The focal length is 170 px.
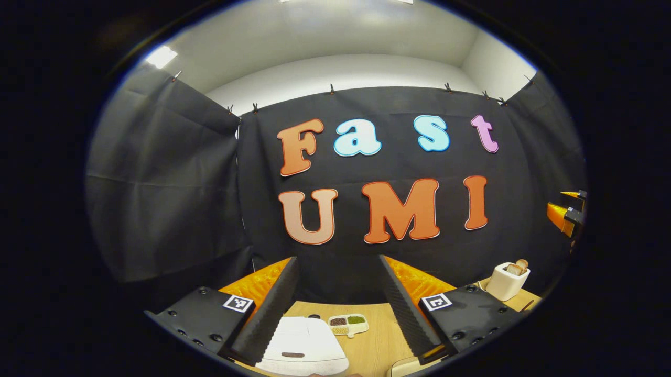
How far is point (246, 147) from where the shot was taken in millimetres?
1037

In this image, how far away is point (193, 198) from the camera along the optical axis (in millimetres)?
606

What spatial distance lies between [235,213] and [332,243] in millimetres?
656

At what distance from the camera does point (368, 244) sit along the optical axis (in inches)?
28.66

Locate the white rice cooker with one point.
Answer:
(304, 345)

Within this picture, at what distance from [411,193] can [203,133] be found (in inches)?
48.46

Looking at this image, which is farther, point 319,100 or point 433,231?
point 319,100

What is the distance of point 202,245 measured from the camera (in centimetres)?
59.2

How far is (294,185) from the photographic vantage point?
90.3 centimetres

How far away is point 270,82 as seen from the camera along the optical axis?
1.277 meters

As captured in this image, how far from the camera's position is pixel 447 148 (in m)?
0.706

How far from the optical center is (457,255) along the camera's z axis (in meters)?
0.623

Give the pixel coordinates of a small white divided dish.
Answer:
[348, 324]

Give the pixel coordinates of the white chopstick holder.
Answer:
(506, 281)

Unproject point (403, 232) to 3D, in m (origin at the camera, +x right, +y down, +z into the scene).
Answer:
(0.308, 0.212, 0.690)

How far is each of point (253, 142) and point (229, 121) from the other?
0.318 metres

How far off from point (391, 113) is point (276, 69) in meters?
1.488

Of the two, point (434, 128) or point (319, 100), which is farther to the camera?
point (319, 100)

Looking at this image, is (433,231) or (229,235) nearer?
(433,231)

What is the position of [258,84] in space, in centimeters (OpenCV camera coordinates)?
(-81.2, -129.2, 129.8)

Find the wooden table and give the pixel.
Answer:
(375, 348)
